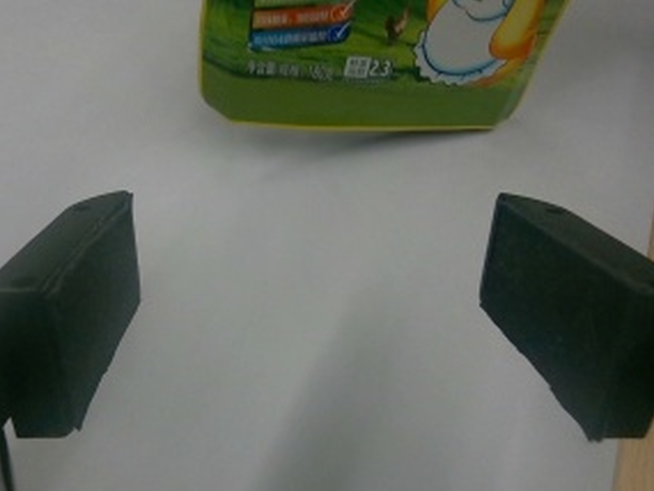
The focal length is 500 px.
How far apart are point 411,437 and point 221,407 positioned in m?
0.059

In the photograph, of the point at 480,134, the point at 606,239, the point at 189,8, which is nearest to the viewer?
the point at 606,239

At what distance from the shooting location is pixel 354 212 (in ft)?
0.668

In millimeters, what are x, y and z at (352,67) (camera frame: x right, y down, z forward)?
(9, -67, 187)

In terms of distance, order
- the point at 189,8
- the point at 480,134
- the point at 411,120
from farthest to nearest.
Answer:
the point at 189,8 > the point at 480,134 > the point at 411,120

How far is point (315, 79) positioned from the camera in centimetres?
18.7

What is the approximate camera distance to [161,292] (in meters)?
0.174

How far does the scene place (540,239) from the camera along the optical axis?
0.094 m

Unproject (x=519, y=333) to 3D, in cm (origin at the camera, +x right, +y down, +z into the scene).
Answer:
(3.7, 1.7, 10.0)

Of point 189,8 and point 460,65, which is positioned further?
point 189,8

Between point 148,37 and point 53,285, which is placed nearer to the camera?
point 53,285

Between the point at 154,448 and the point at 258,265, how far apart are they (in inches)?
2.82

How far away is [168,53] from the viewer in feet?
0.841

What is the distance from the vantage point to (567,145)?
23.9 cm

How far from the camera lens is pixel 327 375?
0.533 feet

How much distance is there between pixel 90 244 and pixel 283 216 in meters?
0.120

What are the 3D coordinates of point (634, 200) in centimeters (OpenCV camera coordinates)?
(12.8, -1.9, 22.1)

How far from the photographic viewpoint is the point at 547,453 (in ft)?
0.509

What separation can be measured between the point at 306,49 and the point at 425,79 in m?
0.051

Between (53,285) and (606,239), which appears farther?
(606,239)

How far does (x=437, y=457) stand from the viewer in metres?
0.151

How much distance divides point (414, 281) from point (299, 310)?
0.044 metres

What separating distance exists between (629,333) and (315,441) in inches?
3.84
